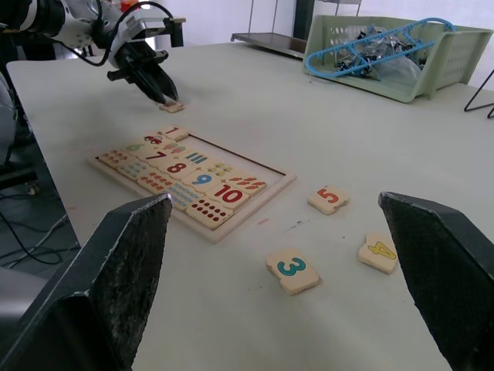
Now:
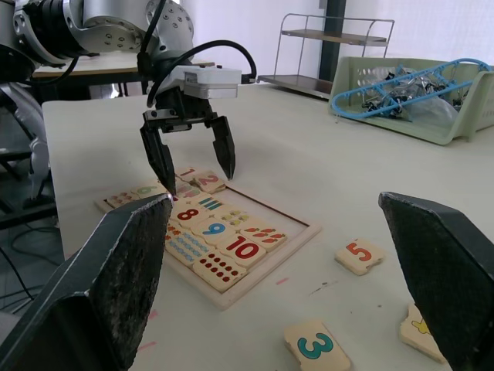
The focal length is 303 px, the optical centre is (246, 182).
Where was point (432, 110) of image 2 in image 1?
[399, 70]
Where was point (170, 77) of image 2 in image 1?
moved
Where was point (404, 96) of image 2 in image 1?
[374, 55]
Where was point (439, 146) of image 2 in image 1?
[403, 104]
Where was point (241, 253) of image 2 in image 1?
[228, 198]
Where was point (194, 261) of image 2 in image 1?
[186, 206]
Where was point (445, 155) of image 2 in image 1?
[407, 112]
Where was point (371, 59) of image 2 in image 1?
[344, 18]
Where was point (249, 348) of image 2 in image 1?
[239, 270]
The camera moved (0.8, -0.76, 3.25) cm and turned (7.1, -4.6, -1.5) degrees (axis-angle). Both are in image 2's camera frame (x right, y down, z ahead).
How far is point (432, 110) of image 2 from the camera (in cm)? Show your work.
Same point in image 1: (399, 70)
Lens distortion: small
With the camera's turn undone = (399, 70) rotated by (-7.1, 4.6, 1.5) degrees = (427, 111)
Parallax in x = 427 − 432 = -5 px, too small to triangulate
Estimated depth ≈ 57.0 cm
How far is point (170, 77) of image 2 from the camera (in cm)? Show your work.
Same point in image 1: it moved, so can't triangulate
Estimated depth ≈ 29.9 cm
